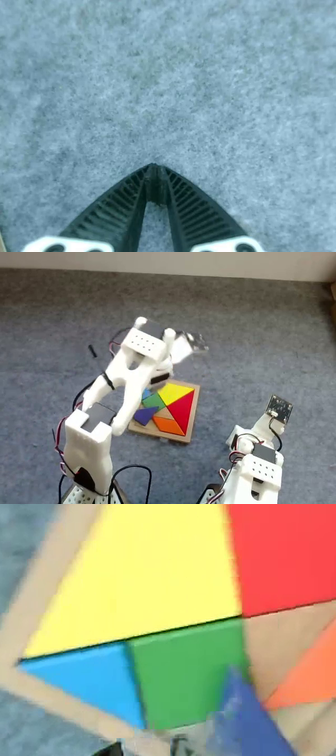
Measured from the camera, the square wooden tray @ (x=34, y=601) is 5.9 inches away.
The distance from the camera to point (x=247, y=527) is 5.7 inches.
The distance between the camera and point (x=215, y=716) comes out to 6.6 inches.
The image puts point (x=108, y=649) at a depth of 6.2 inches.
As far as I can tell, point (x=296, y=613) is 6.2 inches from the camera.
In camera coordinates, point (x=326, y=607) has a depth of 6.2 inches.
The distance from point (x=288, y=655) to the square wooden tray @ (x=34, y=601) is 3.2 inches.
